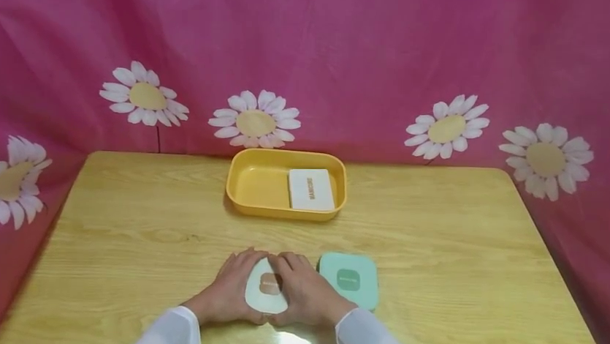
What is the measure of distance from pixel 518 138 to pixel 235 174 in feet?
1.972

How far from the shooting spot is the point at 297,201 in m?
0.768

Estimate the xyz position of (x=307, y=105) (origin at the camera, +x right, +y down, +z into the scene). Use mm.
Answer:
(5, -141, 699)

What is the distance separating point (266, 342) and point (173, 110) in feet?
1.614

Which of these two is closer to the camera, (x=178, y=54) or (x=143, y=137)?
(x=178, y=54)

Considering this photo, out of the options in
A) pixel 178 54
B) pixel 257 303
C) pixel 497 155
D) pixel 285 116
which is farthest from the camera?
pixel 497 155

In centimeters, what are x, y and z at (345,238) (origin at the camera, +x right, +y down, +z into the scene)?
(8.0, 14.5, 76.5)

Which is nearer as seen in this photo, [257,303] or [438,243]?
[257,303]

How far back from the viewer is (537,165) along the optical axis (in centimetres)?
82.6

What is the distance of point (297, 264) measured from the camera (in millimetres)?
640

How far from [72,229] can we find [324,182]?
0.527 m

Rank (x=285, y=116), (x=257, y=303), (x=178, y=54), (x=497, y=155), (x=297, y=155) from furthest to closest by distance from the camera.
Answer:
(x=497, y=155), (x=297, y=155), (x=285, y=116), (x=257, y=303), (x=178, y=54)

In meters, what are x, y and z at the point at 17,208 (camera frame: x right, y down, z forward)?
(-0.419, 0.061, 0.498)

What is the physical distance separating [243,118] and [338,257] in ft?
1.131

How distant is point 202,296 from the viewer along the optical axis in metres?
0.587

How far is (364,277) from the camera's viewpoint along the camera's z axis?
0.687m

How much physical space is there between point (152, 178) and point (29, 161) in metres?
0.312

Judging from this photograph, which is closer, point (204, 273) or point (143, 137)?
point (204, 273)

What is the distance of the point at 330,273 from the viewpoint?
0.684m

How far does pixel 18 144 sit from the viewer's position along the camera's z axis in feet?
1.578

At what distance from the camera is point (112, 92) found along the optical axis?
64.5 cm

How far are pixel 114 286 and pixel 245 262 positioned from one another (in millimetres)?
244

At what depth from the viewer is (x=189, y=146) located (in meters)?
0.826
